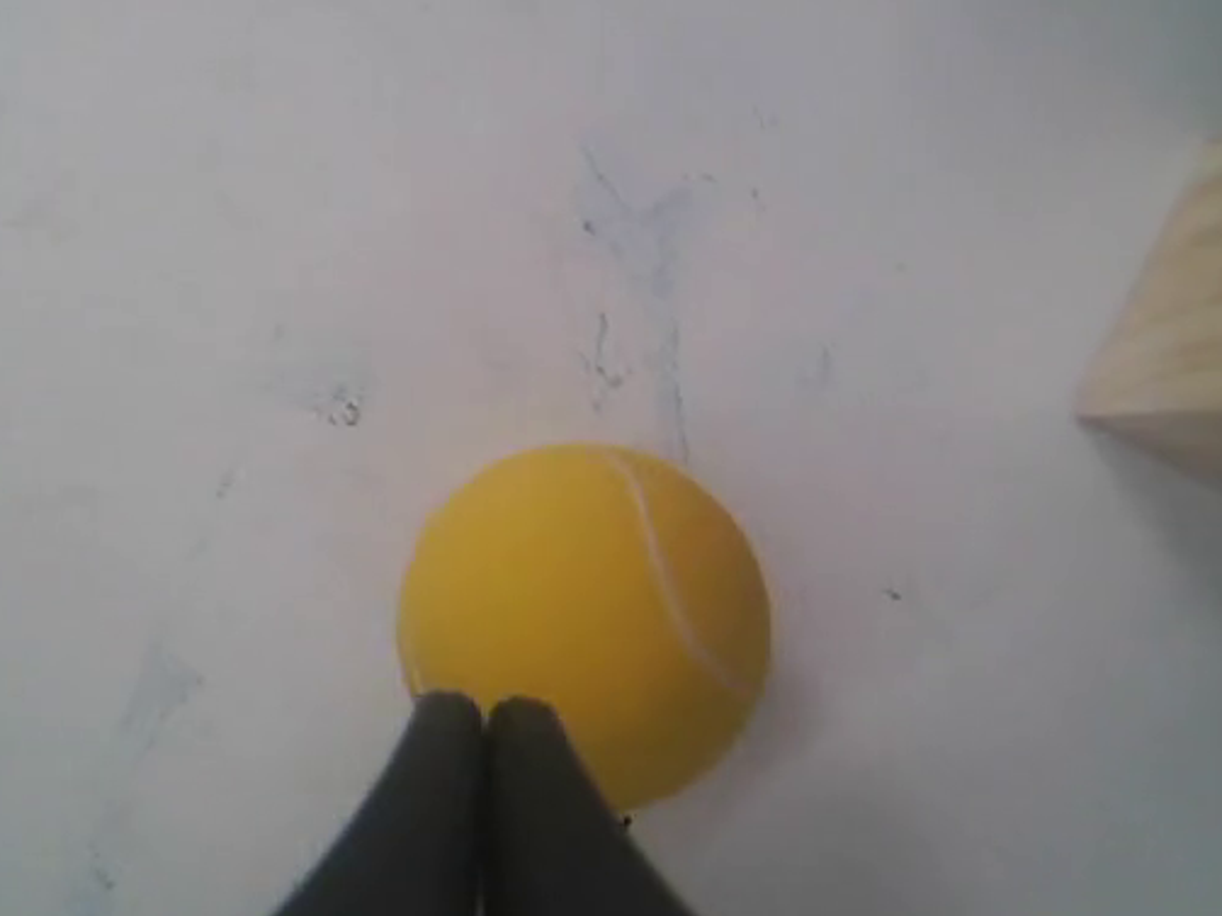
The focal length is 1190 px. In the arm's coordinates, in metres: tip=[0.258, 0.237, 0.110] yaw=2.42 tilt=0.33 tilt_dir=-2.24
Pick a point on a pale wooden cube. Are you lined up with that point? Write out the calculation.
Pale wooden cube: pixel (1191, 336)
Spot straight below the gripper: (481, 633)
Error right in the image ≈ 0.115 m
Error up in the image ≈ 0.056 m
Image right, in the arm's axes = (cos(yaw), sin(yaw)) = (cos(2.42), sin(2.42)) = (-0.751, 0.661)
Image up, in the arm's axes = (-sin(yaw), cos(yaw)) = (-0.661, -0.751)
Move = error right × image right + error up × image up = 0.115 × (-0.751, 0.661) + 0.056 × (-0.661, -0.751) = (-0.123, 0.034) m
New position = tip + move = (0.258, 0.237) + (-0.123, 0.034) = (0.135, 0.271) m
Distance to move = √((-0.123)² + 0.034²) = 0.128 m
Lined up (within 0.02 m)? 0.128 ≥ 0.02, so no
